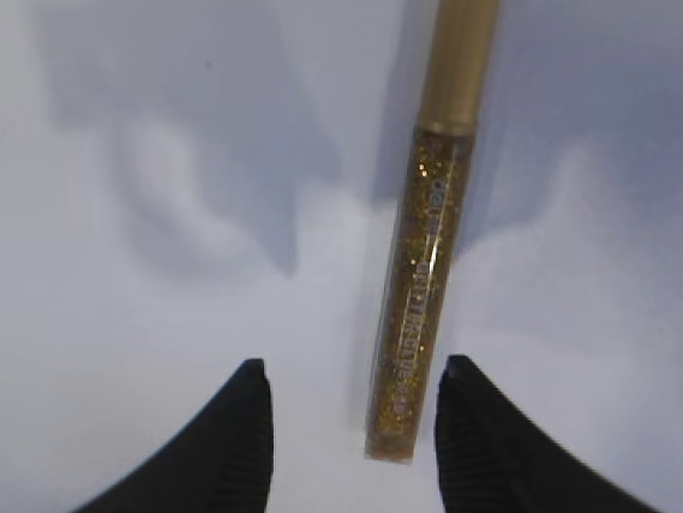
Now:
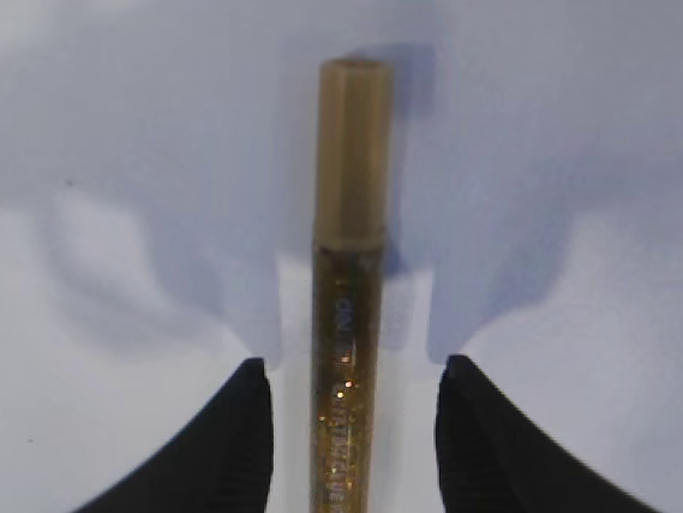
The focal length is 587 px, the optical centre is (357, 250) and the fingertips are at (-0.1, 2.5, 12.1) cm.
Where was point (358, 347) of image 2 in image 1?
[444, 228]
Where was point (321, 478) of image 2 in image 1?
[391, 355]
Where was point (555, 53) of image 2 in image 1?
out of view
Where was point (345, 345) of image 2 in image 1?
[433, 224]
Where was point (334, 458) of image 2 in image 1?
[407, 335]
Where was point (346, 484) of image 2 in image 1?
[414, 361]
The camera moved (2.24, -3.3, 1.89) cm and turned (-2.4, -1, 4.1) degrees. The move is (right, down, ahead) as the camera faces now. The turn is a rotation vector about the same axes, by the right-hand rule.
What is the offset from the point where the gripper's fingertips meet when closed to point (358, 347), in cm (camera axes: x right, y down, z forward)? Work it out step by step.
Same point in image 1: (444, 228)
Lens distortion: small
Without the rotation = (444, 228) rotated by (2.4, 1, -4.1) degrees = (452, 197)
Shift in y = 197 - 347 = -150 px
Pixels from centre = 197 - 250 = -53 px
Depth = (focal length * move down - pixels from centre * move ahead) / shift = (587 * (-3.3) - (-53) * 1.89) / (-150) = (-1937.1 - (-100.17)) / (-150) = -1836.93 / (-150) = 12.2 cm
Right of the camera = (x - centre x) * depth / focal length = (358 - 357) * 12.2 / 587 = 0.0 cm
Down from the camera = (y - centre y) * depth / focal length = (347 - 250) * 12.2 / 587 = 2.0 cm
Offset = (right, down, depth) - fingertips = (0.0, 2.0, 12.2) - (-0.1, 2.5, 12.1) = (0.1, -0.5, 0.1) cm
Between the fingers? yes
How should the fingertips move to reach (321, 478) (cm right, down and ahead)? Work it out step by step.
Same point in image 1: (391, 355)
Lens distortion: small
Without the rotation = (391, 355) rotated by (2.4, 1, -4.1) degrees = (408, 327)
Shift in y = 327 - 478 = -151 px
Pixels from centre = 327 - 250 = 77 px
Depth = (focal length * move down - pixels from centre * move ahead) / shift = (587 * (-3.3) - 77 * 1.89) / (-151) = (-1937.1 - 145.53) / (-151) = -2082.63 / (-151) = 13.8 cm
Right of the camera = (x - centre x) * depth / focal length = (321 - 357) * 13.8 / 587 = -0.8 cm
Down from the camera = (y - centre y) * depth / focal length = (478 - 250) * 13.8 / 587 = 5.4 cm
Offset = (right, down, depth) - fingertips = (-0.8, 5.4, 13.8) - (-0.1, 2.5, 12.1) = (-0.7, 2.9, 1.7) cm
Between the fingers? no
